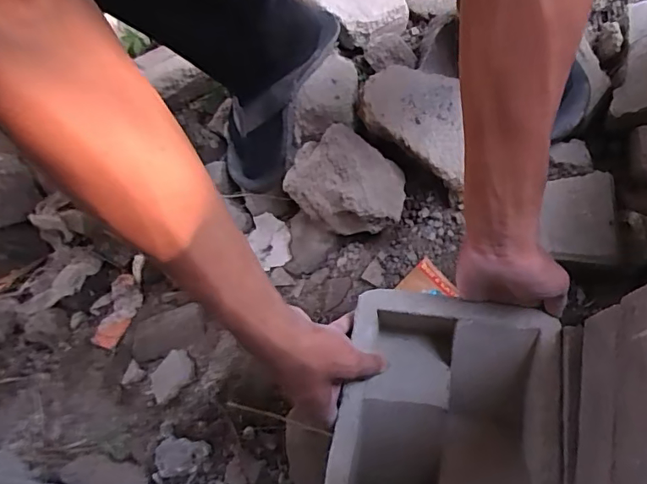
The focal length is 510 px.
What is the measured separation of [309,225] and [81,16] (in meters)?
0.399

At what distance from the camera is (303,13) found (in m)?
0.666

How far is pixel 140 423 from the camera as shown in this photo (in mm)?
631

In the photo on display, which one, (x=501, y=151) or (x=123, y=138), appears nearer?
(x=123, y=138)

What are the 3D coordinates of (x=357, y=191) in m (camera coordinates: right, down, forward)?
(0.043, -0.059, 0.579)

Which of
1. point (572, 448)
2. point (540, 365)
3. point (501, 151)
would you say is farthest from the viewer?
point (540, 365)

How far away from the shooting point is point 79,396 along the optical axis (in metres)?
0.669

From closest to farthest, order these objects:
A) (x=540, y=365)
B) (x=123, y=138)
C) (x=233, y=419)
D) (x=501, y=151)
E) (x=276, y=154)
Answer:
(x=123, y=138)
(x=501, y=151)
(x=540, y=365)
(x=233, y=419)
(x=276, y=154)

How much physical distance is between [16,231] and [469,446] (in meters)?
0.643

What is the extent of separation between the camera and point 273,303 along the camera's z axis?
39.7 cm

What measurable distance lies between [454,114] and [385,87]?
0.097 meters

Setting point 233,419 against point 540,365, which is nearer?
point 540,365

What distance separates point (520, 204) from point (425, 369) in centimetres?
19.8

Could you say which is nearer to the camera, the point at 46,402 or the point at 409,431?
the point at 409,431

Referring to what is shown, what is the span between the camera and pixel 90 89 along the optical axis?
0.979ft

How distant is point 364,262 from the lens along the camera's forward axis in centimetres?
61.5

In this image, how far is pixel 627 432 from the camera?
0.285 meters

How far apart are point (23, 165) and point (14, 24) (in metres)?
0.547

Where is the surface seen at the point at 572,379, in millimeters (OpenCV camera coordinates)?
(218, 120, 413)

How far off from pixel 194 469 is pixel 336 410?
21.2 centimetres

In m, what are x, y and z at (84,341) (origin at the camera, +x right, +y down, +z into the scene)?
(-0.285, 0.121, 0.710)

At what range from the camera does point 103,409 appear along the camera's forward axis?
2.146 ft

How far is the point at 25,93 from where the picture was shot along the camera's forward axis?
28.1 cm
